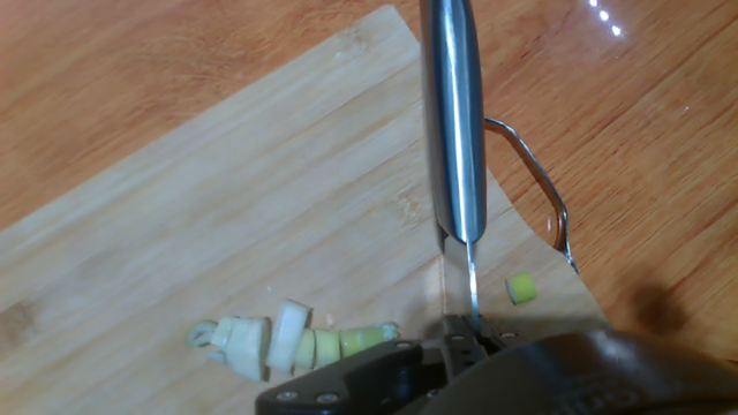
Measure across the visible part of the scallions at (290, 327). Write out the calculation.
Actual size ≈ 3.3 cm
Edges: (284, 301), (299, 366)
Apparent size = √((299 - 284)² + (366 - 301)²) = 67 px
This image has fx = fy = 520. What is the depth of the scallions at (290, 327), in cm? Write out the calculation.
Depth = focal length × actual size / apparent size = 520 × 3.3 / 67 = 25.6 cm
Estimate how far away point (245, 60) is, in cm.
29.9
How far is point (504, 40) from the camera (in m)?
0.305
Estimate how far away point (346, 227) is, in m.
0.274
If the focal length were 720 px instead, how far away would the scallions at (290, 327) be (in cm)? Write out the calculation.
Depth = focal length × actual size / apparent size = 720 × 3.3 / 67 = 35.5 cm
